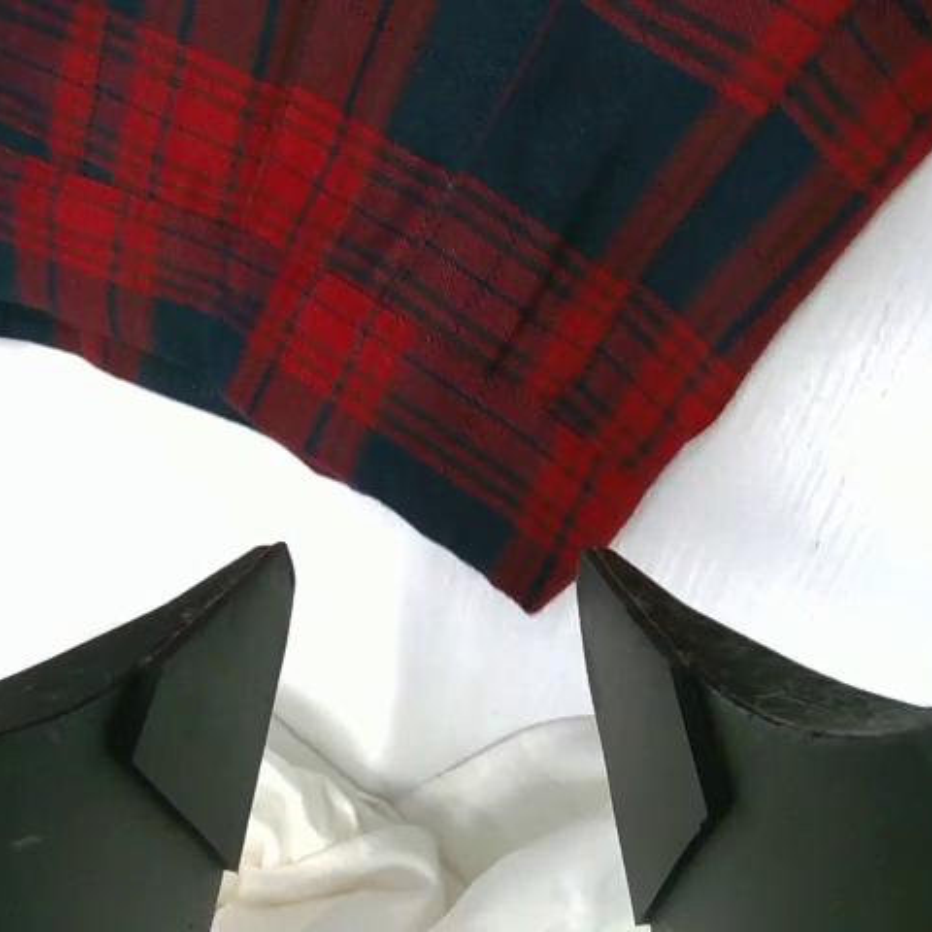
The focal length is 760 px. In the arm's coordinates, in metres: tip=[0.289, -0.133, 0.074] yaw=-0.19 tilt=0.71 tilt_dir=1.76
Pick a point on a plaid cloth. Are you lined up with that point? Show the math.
Plaid cloth: at (476, 247)
Spot straight below the gripper: (499, 489)
Offset right in the image ≈ -0.005 m
Offset up in the image ≈ 0.061 m
Image right, in the arm's axes = (cos(yaw), sin(yaw)) = (cos(-0.19), sin(-0.19)) = (0.982, -0.189)
Image up, in the arm's axes = (-sin(yaw), cos(yaw)) = (0.189, 0.982)
Move = offset right * image right + offset up * image up = -0.005 * (0.982, -0.189) + 0.061 * (0.189, 0.982) = (0.007, 0.061) m
Target = tip + move = (0.289, -0.133) + (0.007, 0.061) = (0.296, -0.072) m
Distance to move = sqrt(0.007^2 + 0.061^2) = 0.061 m
Lined up (within 0.02 m)? 0.061 >= 0.02, so no
